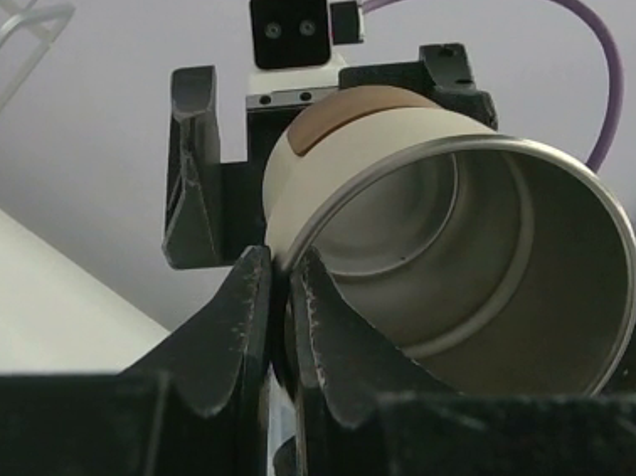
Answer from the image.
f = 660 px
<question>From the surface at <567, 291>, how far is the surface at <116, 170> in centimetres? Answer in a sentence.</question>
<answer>The estimated distance from the surface at <116, 170> to the surface at <567, 291> is 64.8 centimeters.</answer>
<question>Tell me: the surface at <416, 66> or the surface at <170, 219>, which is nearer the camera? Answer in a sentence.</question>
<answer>Out of the surface at <416, 66> and the surface at <170, 219>, closest to the camera is the surface at <170, 219>.</answer>
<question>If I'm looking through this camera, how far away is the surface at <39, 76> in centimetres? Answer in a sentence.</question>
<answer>Measured from the camera, the surface at <39, 76> is 68.5 centimeters away.</answer>
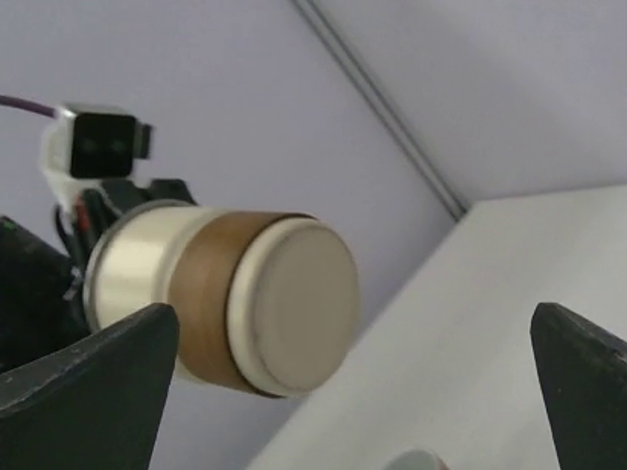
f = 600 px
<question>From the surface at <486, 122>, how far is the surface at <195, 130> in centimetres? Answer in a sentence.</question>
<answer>The estimated distance from the surface at <195, 130> to the surface at <486, 122> is 42.7 centimeters.</answer>
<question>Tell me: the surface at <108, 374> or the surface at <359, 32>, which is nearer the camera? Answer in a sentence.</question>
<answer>Out of the surface at <108, 374> and the surface at <359, 32>, closest to the camera is the surface at <108, 374>.</answer>
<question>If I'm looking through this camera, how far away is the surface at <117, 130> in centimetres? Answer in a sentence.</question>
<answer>Measured from the camera, the surface at <117, 130> is 37.7 centimeters away.</answer>
